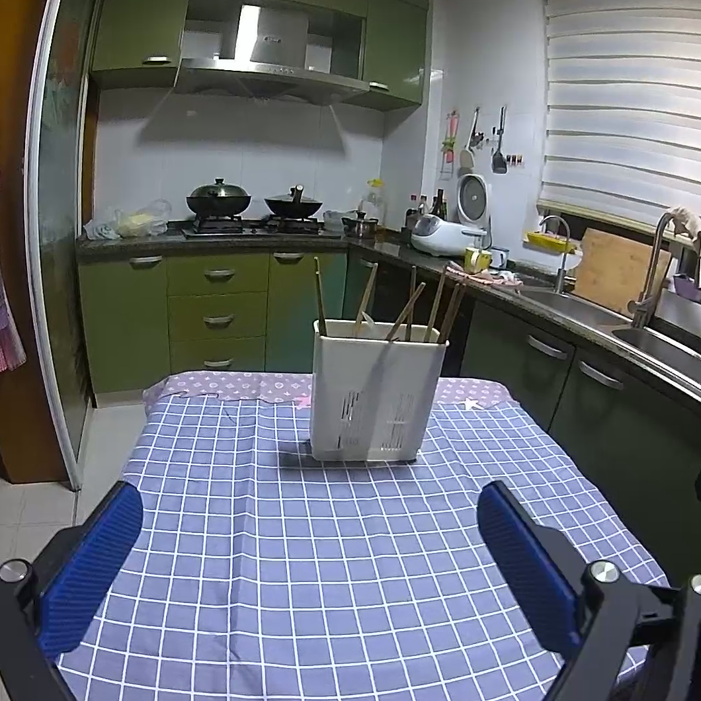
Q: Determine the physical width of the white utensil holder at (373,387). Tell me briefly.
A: Side to side, the width of the white utensil holder at (373,387) is about 14.0 cm.
